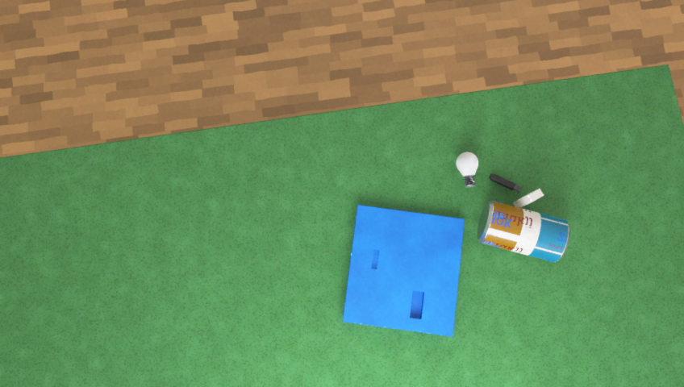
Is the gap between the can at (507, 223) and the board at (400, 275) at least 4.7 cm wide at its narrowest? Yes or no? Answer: no
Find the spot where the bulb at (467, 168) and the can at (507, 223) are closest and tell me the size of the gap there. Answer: roughly 3.3 cm
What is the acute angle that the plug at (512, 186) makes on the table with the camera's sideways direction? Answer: roughly 26°
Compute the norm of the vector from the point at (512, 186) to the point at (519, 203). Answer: roughly 3.4 cm
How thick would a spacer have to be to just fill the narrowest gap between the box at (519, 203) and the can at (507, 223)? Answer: roughly 0.4 cm
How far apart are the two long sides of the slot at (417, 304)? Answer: roughly 1.8 cm
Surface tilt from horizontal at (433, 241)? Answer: roughly 0°
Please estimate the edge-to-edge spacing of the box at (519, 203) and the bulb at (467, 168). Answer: roughly 6.6 cm
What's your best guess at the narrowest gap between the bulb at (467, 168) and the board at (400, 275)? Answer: roughly 5.0 cm
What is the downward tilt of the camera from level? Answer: roughly 81°
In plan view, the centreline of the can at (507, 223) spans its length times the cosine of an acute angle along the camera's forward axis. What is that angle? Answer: roughly 76°
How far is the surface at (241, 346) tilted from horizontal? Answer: roughly 0°
